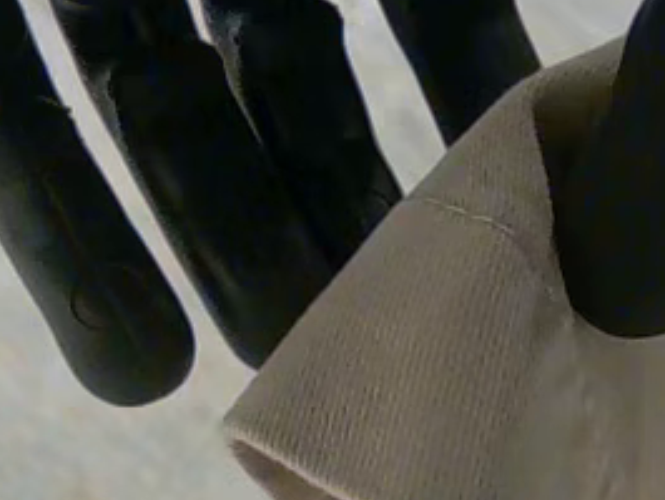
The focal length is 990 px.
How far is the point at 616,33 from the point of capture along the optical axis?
887mm

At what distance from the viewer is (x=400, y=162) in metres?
0.831

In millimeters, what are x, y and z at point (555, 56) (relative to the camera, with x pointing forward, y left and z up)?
(873, -195, 166)

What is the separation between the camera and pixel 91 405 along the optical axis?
749 mm

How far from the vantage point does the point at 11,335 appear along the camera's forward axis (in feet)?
2.475

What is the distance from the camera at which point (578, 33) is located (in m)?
0.879

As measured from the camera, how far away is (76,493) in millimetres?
734

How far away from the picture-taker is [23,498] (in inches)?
28.66

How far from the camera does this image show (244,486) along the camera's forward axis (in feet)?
2.464

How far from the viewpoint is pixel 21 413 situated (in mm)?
742
